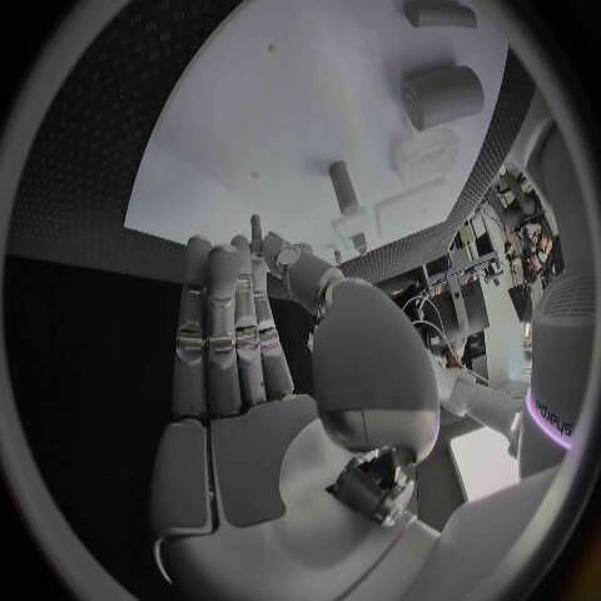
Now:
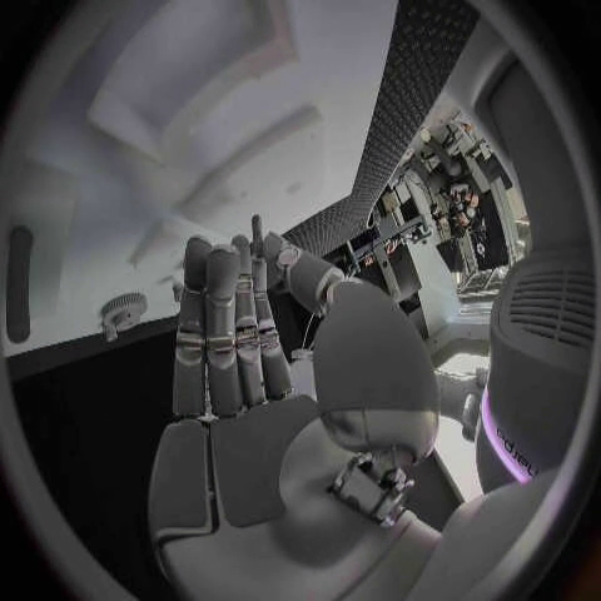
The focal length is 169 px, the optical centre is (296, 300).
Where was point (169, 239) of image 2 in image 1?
[361, 218]
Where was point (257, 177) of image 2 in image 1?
[412, 201]
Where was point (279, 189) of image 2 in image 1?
[416, 210]
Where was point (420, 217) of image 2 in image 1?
[493, 253]
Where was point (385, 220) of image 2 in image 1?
[460, 252]
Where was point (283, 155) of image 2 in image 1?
[426, 195]
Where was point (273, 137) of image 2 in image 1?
[427, 186]
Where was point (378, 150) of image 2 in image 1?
[465, 196]
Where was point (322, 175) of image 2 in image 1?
[435, 207]
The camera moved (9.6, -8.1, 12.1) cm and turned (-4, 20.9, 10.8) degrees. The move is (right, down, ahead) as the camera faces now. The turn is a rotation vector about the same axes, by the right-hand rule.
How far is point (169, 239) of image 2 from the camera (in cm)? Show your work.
Same point in image 1: (361, 218)
Lens distortion: too large to triangulate
Depth by eye: about 11.7 cm
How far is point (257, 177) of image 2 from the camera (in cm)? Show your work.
Same point in image 1: (412, 201)
Lens distortion: too large to triangulate
Depth by eye: about 11.5 cm
